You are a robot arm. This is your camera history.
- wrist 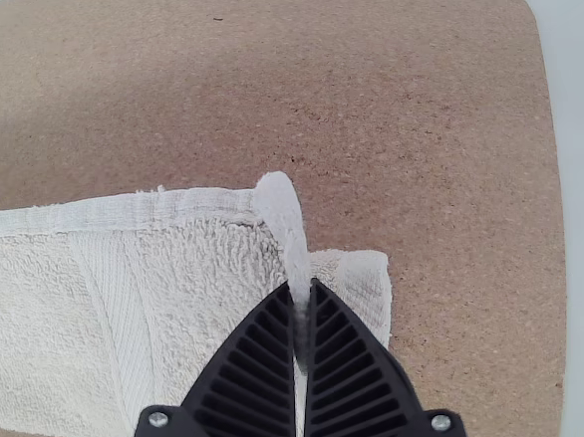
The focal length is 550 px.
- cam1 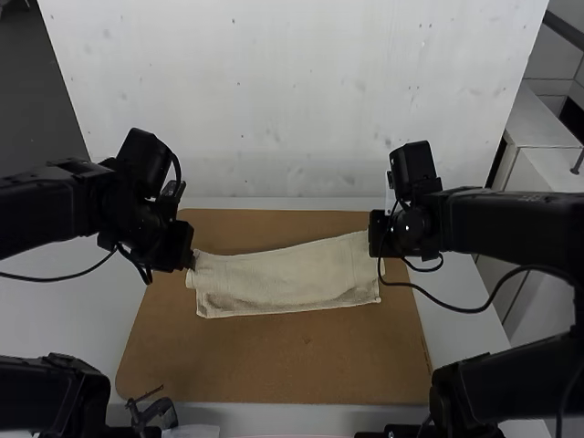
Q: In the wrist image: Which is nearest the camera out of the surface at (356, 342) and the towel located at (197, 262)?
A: The surface at (356, 342).
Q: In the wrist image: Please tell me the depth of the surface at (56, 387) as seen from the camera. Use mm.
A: 234 mm.
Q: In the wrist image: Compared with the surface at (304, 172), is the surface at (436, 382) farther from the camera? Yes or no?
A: No.
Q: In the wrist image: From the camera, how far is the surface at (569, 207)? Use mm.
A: 239 mm.
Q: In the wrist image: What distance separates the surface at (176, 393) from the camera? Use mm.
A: 221 mm.
